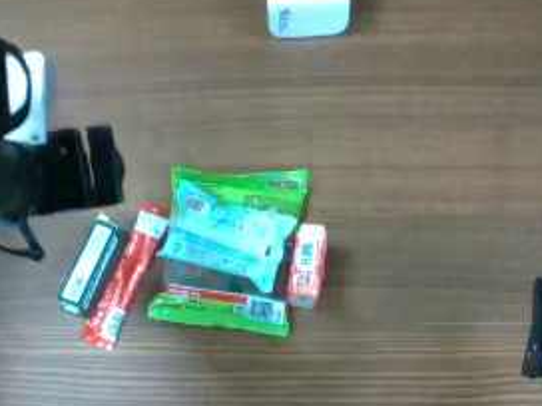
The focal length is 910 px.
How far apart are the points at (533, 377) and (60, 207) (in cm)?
39.9
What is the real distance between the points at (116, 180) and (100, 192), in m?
0.017
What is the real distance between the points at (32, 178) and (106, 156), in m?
0.076
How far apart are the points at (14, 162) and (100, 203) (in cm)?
10.0
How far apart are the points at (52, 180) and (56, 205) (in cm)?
2.3
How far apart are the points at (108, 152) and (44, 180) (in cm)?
6.1
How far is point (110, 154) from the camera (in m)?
0.743
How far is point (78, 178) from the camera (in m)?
0.728
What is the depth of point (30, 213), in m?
0.738
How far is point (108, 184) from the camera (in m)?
0.746
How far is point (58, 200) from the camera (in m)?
0.733
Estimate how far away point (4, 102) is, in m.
0.644
